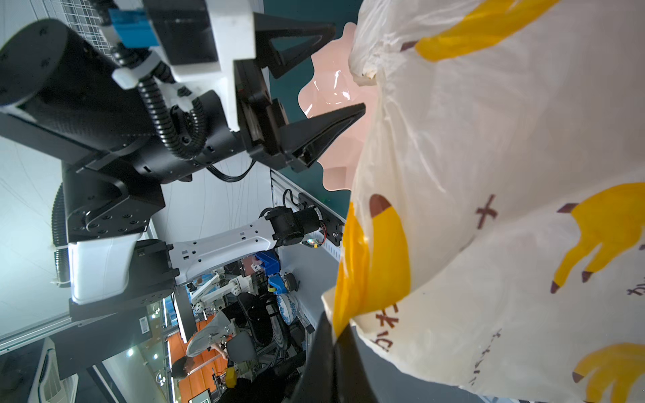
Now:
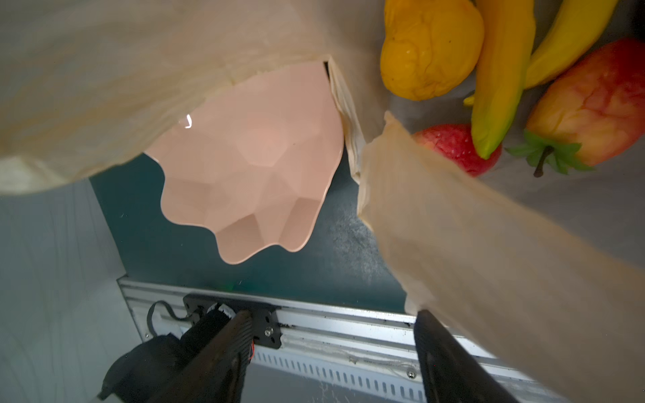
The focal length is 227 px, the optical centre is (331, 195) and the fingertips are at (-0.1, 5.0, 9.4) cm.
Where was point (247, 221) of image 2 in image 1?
[341, 169]
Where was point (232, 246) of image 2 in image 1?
[330, 180]
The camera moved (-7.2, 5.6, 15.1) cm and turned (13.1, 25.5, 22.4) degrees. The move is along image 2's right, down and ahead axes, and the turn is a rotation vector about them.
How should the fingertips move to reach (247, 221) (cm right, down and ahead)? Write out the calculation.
In image 1: (341, 169)
Lens distortion: small, but non-square pixels can throw off triangulation
Depth ≈ 25.5 cm
Right of the camera ≈ -9.4 cm
Down from the camera ≈ 2.7 cm
Offset = (right, down, depth) − fingertips = (-9.4, 2.7, 25.5) − (-0.1, 5.0, 9.4) = (-9.3, -2.3, 16.1) cm
Between the fingers? no
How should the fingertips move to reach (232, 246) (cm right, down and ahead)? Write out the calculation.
In image 1: (330, 180)
Lens distortion: small, but non-square pixels can throw off triangulation
Depth ≈ 24.6 cm
Right of the camera ≈ -10.8 cm
Down from the camera ≈ 5.2 cm
Offset = (right, down, depth) − fingertips = (-10.8, 5.2, 24.6) − (-0.1, 5.0, 9.4) = (-10.7, 0.2, 15.2) cm
Between the fingers? no
